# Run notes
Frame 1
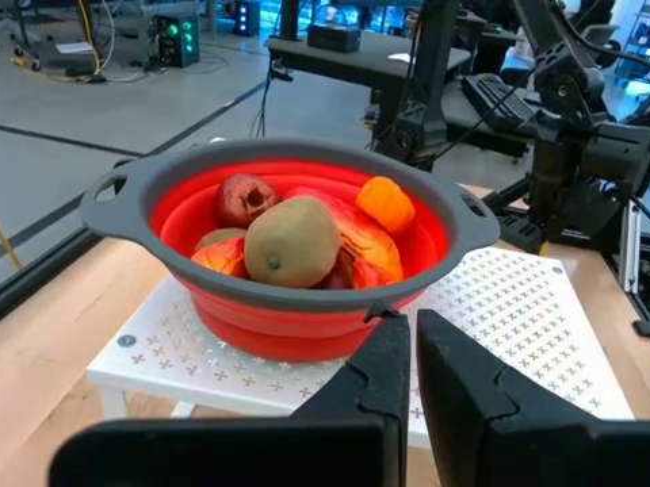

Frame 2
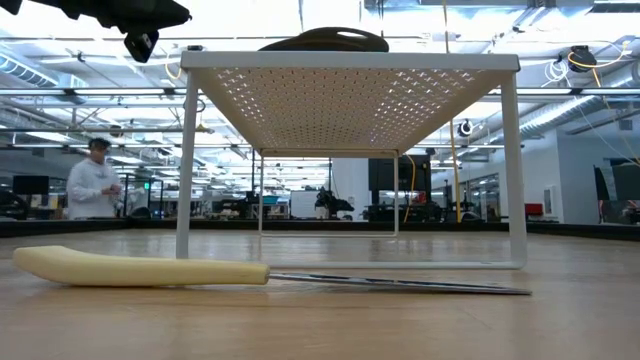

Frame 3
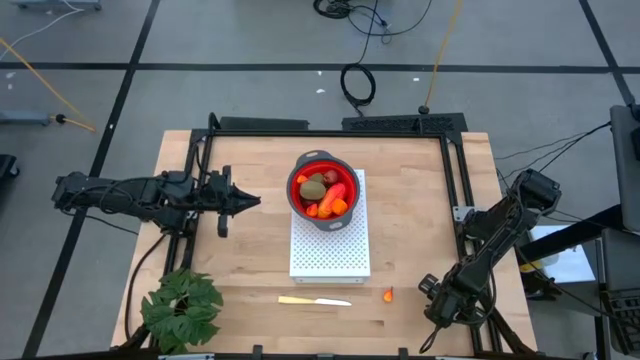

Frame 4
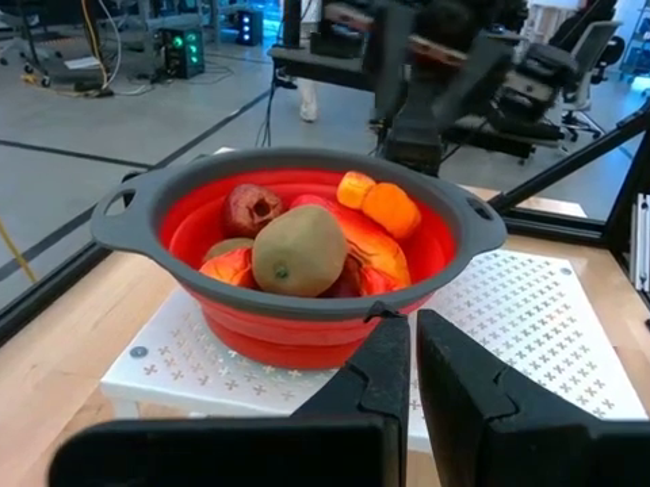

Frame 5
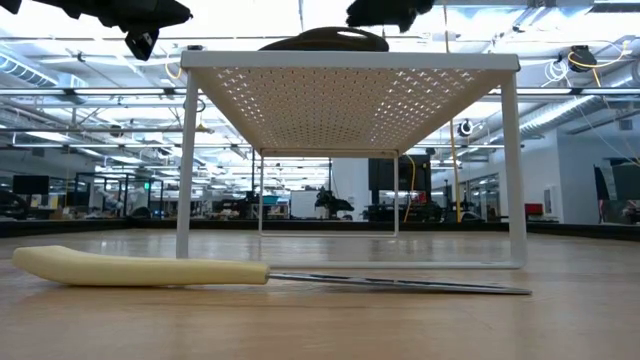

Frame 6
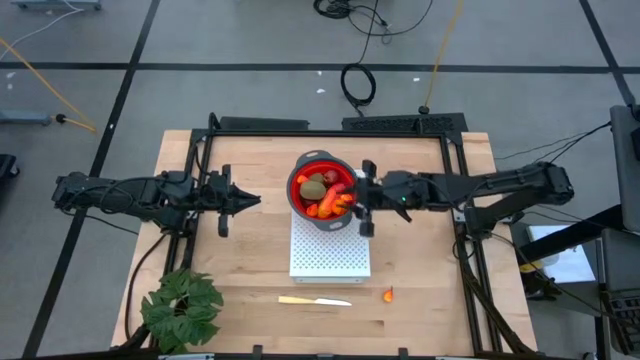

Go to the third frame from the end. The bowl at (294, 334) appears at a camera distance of 22.1 cm.
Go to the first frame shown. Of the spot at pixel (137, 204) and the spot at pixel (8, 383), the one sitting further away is the spot at pixel (8, 383).
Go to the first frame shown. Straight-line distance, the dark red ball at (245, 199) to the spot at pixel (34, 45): 466.0 cm.
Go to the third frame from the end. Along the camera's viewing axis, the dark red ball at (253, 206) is 29.2 cm out.
